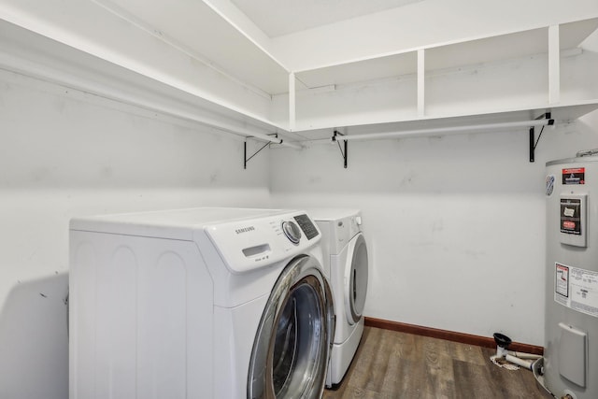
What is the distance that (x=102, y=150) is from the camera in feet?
4.32

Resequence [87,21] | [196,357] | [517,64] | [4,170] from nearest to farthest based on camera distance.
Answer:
[196,357], [4,170], [87,21], [517,64]

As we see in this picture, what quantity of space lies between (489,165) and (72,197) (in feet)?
7.81

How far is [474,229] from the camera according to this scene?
80.5 inches

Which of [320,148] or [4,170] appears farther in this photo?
[320,148]

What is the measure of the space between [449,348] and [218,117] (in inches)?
86.6

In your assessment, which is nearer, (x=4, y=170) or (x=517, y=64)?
(x=4, y=170)

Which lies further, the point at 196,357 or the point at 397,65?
the point at 397,65

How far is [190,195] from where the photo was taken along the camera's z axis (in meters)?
1.78

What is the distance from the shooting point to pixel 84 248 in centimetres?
100

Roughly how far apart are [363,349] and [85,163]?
1.97 m

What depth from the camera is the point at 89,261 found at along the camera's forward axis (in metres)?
0.99

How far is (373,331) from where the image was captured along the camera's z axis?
2.28m

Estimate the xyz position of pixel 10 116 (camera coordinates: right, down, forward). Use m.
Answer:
(-1.02, -0.29, 1.03)

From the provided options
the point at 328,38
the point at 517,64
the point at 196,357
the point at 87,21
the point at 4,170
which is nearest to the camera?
the point at 196,357

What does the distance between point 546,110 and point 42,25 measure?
2396 millimetres

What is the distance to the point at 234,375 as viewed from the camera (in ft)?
2.44

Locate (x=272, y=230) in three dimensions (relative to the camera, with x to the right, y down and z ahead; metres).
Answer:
(-0.09, 0.10, 0.98)

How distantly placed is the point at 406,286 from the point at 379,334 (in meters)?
0.42

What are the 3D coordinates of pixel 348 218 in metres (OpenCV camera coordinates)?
(0.31, 0.12, 1.81)

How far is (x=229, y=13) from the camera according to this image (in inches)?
79.0

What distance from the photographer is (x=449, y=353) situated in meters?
1.96

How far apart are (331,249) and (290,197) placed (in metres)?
1.12
